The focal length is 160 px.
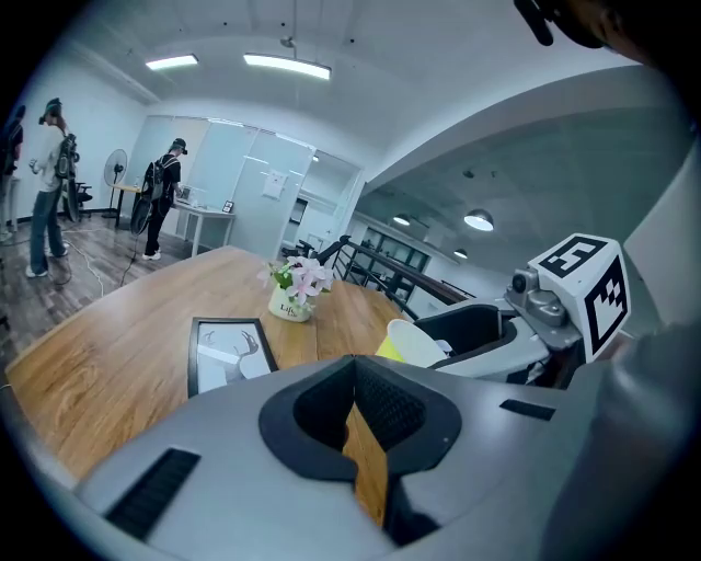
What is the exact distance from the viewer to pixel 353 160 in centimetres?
273.2

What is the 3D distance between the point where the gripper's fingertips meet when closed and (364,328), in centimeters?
47.3

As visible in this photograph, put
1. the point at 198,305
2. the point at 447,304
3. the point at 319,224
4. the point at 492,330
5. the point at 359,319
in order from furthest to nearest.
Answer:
1. the point at 319,224
2. the point at 447,304
3. the point at 359,319
4. the point at 198,305
5. the point at 492,330

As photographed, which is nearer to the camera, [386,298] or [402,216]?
[386,298]

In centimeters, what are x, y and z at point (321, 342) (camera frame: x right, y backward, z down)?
(-7.5, -40.8, 17.0)

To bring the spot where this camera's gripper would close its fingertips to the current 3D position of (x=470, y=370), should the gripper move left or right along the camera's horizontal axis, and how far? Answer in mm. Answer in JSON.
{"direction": "right", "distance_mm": 70}

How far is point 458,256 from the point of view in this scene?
5484mm

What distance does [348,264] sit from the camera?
2.595m

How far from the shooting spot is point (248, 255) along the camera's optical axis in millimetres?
785

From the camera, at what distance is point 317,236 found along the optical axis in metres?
5.149

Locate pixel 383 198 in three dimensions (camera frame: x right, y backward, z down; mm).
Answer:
(1175, -5443, -2755)

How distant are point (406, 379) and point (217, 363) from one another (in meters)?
0.310

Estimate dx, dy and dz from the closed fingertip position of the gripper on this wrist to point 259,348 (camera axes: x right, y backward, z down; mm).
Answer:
(-191, -181, 91)

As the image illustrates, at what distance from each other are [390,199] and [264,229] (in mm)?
4429

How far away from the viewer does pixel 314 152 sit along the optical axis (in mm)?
2576

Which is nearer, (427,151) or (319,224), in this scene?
(427,151)

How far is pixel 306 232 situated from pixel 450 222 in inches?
193.48

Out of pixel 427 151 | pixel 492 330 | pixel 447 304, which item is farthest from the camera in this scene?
pixel 427 151

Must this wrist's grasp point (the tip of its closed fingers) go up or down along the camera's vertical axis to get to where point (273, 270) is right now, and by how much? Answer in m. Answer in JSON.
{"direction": "up", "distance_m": 0.071}

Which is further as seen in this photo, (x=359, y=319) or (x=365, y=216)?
(x=365, y=216)

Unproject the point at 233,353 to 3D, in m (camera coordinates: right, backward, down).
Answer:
(-0.216, -0.253, 0.142)

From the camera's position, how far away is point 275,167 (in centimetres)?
249.0

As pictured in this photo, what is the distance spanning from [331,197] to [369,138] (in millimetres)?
2108

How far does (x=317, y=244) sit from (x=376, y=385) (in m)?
5.386

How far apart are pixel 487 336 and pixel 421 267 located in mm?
6678

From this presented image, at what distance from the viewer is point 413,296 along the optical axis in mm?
6707

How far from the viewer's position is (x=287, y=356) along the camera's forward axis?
1.045ft
